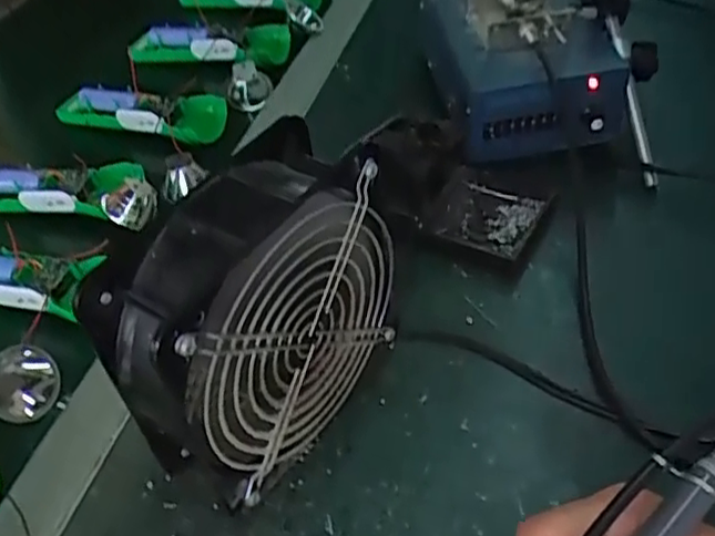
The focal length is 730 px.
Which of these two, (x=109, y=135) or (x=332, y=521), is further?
(x=109, y=135)

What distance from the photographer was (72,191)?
1.611 ft

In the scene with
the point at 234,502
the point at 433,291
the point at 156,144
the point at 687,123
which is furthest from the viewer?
the point at 687,123

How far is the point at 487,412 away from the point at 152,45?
0.388 m

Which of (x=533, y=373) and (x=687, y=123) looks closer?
(x=533, y=373)

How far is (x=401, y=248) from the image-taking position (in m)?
0.456

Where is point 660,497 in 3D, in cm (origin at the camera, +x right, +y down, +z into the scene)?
(10.7, 8.1, 25.9)

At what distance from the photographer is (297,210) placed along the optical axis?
31.3 cm

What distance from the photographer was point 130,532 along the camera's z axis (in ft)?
1.186

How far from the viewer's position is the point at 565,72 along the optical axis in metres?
0.418

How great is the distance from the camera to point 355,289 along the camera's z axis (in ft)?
1.172

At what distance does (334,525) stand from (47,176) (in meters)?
0.305

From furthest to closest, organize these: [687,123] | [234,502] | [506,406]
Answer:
[687,123] → [506,406] → [234,502]

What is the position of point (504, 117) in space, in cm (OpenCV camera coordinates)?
(9.1, -9.2, 45.1)

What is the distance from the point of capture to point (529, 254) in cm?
44.9

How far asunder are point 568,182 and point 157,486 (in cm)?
31.6

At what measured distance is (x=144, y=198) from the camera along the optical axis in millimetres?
481

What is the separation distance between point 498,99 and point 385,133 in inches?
2.87

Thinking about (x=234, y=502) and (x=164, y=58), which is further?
(x=164, y=58)

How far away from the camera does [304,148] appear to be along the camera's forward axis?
0.339 metres

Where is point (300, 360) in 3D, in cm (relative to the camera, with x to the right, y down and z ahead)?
(-2.6, 4.3, 34.3)

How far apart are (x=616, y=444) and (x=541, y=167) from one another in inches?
7.67

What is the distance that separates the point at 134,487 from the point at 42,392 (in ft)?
0.262
